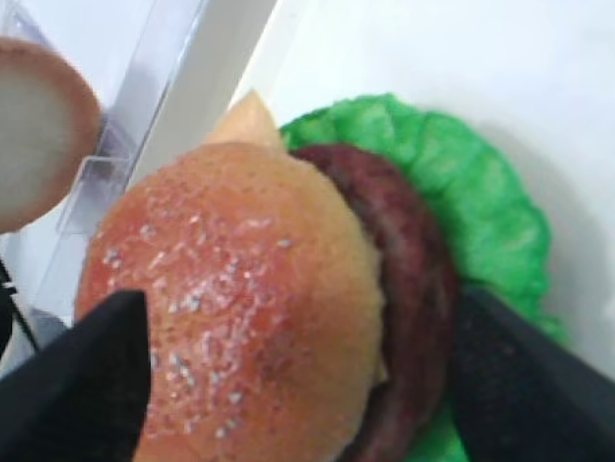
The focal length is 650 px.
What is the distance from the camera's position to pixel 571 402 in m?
0.08

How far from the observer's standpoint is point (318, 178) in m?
0.17

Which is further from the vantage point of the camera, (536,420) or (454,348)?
(454,348)

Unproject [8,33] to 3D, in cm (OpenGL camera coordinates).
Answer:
(-17.8, 11.8, -38.8)

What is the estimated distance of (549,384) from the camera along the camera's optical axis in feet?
0.28

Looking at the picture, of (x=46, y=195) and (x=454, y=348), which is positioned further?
(x=46, y=195)

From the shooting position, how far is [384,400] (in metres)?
0.16

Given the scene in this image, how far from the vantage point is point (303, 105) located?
0.23 metres

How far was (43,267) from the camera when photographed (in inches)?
14.38

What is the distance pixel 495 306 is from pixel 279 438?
0.202 feet

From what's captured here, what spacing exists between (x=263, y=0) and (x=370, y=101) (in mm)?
75

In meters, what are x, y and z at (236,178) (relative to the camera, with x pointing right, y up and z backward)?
(-0.018, 0.013, -0.160)

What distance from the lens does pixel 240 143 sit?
17.8 centimetres

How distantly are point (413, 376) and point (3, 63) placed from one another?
209 millimetres

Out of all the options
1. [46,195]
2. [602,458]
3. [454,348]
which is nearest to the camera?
[602,458]

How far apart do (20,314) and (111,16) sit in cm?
20.9

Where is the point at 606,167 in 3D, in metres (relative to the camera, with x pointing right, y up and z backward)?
(0.073, 0.016, -0.162)

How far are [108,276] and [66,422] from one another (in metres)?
0.09

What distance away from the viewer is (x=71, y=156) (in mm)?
307

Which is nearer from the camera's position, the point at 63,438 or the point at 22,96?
the point at 63,438

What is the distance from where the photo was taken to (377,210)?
16.4 centimetres

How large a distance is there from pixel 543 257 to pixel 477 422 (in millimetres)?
58

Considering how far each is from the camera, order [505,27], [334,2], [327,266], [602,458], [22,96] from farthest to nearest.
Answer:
[22,96] > [334,2] > [505,27] > [327,266] > [602,458]
